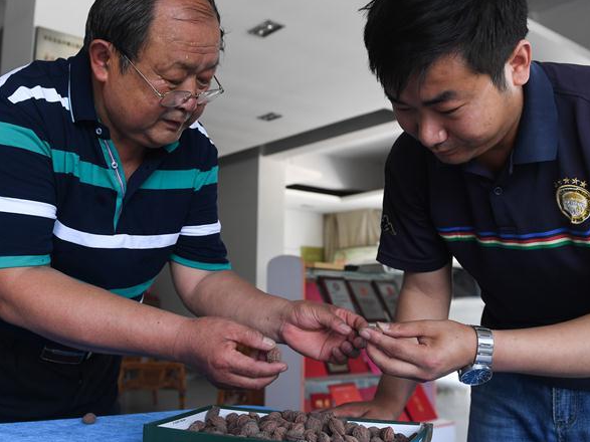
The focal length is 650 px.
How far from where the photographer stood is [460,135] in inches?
44.0

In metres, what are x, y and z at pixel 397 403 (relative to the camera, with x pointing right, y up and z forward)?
(0.21, -0.38, 1.38)

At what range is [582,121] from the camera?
45.7 inches

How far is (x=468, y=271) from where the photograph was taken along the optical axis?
1.37 metres

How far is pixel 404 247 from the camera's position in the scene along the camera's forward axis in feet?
4.61

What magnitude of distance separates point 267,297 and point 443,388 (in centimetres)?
696

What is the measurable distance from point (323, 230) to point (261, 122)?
27.1 ft

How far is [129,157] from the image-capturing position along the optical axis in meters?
1.33

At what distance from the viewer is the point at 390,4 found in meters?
1.09

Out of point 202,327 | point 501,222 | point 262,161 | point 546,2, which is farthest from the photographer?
point 262,161

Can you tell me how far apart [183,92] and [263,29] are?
3533 millimetres

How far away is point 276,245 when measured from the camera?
8.63 metres

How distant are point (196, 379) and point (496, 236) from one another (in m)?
8.01

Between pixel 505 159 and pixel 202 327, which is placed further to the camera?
pixel 505 159

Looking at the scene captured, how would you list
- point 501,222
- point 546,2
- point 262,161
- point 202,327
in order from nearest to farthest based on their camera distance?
point 202,327 → point 501,222 → point 546,2 → point 262,161

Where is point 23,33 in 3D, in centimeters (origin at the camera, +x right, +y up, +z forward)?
(-132, 91, 307)

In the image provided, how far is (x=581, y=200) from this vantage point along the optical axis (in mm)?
1159

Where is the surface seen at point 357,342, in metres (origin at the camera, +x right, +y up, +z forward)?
(0.12, -0.23, 1.25)

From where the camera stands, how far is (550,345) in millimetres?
1060

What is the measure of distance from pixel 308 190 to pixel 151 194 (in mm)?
10942

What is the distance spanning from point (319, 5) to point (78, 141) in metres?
3.29

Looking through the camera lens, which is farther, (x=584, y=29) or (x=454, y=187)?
(x=584, y=29)

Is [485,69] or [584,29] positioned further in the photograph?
[584,29]
